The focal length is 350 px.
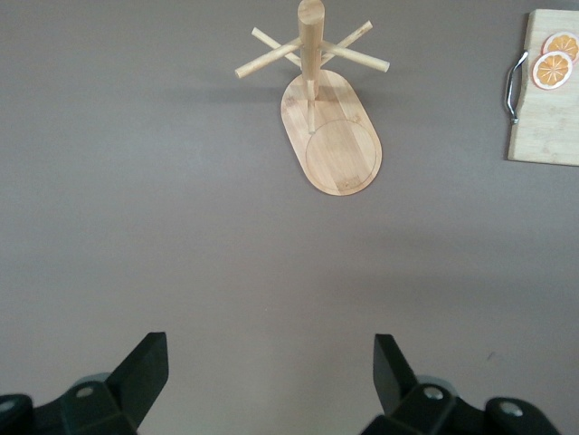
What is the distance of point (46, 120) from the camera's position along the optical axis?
2.039 feet

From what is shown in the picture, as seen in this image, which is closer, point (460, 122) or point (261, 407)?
point (460, 122)

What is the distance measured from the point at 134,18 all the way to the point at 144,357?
65.3cm

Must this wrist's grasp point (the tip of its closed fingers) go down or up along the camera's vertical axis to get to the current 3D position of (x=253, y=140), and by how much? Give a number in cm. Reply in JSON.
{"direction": "up", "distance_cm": 20.2}

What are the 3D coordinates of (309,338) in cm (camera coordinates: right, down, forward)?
(3.2, 21.4, 64.1)

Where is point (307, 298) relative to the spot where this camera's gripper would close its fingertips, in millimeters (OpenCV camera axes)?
(37, 77, 470)

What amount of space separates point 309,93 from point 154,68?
11.50 inches

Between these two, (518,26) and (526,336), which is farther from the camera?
(526,336)

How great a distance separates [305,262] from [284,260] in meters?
0.037

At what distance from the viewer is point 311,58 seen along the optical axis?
40.1 centimetres

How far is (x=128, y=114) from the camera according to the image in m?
0.615

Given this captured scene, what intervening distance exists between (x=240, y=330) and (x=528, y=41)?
2.268 feet

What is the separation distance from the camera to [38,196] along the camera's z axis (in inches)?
25.04

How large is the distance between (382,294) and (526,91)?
0.412 metres

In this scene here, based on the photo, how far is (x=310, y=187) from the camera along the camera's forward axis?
2.014 feet

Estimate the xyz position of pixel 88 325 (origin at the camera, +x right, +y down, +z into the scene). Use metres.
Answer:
(-0.386, 0.197, 0.657)

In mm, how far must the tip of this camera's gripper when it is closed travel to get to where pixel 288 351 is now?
513

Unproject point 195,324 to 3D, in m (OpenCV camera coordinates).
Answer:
(-0.179, 0.191, 0.648)

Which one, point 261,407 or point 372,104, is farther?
point 261,407

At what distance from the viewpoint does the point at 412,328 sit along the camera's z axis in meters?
0.631

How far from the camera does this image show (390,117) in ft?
1.958

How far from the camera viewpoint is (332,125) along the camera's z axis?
592 millimetres

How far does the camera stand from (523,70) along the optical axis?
0.571 metres

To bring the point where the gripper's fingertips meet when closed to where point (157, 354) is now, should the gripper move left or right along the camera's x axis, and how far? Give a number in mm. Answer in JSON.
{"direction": "left", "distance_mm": 44}

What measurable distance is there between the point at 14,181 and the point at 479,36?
854 millimetres
